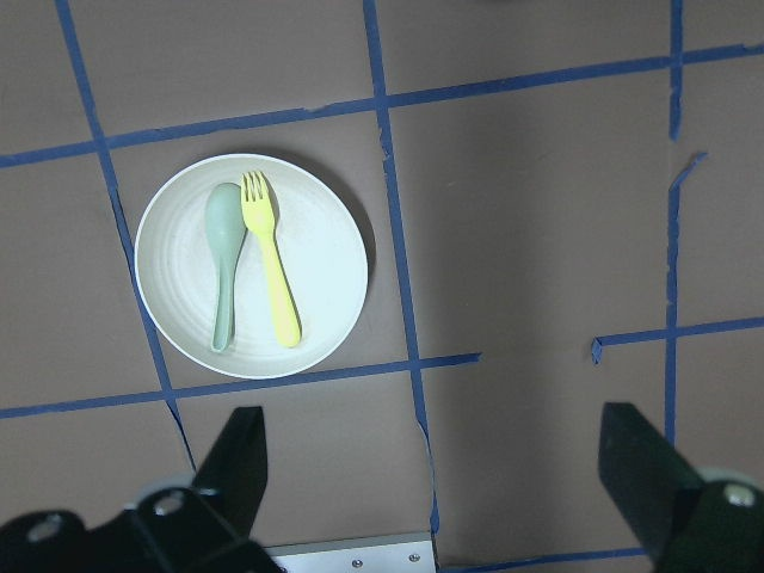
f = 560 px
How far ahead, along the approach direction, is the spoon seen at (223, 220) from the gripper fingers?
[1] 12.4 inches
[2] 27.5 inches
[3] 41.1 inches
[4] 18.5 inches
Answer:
1
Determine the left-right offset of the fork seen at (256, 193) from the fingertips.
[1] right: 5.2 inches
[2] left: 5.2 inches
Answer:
2
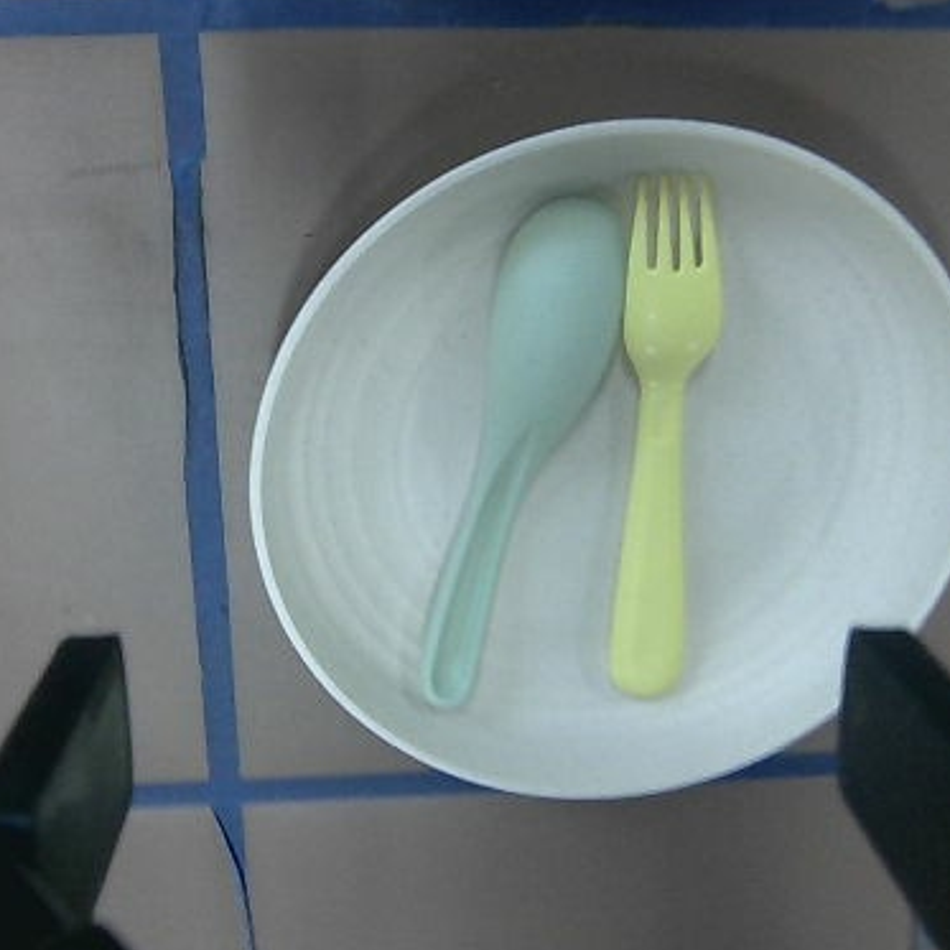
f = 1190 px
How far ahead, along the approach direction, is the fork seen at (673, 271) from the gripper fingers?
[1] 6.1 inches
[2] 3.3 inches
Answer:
1
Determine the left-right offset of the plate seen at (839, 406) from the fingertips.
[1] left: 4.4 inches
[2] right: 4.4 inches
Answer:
2
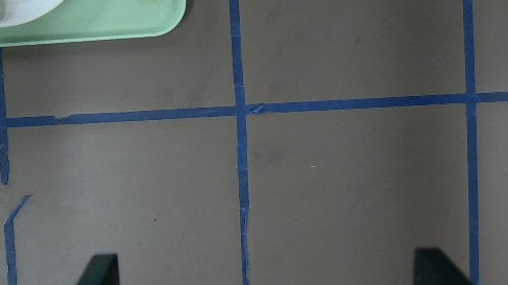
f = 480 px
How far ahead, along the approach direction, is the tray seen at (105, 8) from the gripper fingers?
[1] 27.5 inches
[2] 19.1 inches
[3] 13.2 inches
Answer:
3
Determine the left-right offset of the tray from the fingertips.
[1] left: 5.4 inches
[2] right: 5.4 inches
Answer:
1
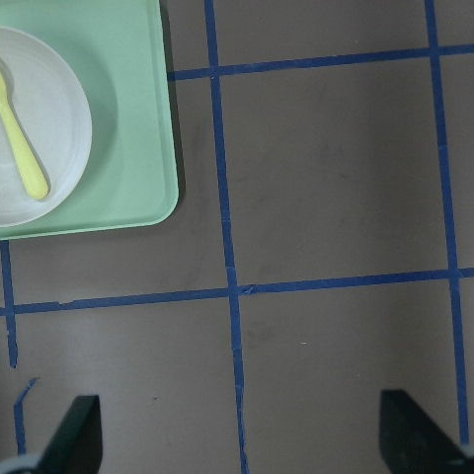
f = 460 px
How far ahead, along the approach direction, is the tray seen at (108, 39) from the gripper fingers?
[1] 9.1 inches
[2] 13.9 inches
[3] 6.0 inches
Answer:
2
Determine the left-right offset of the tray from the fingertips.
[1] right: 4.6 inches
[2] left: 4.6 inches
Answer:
2
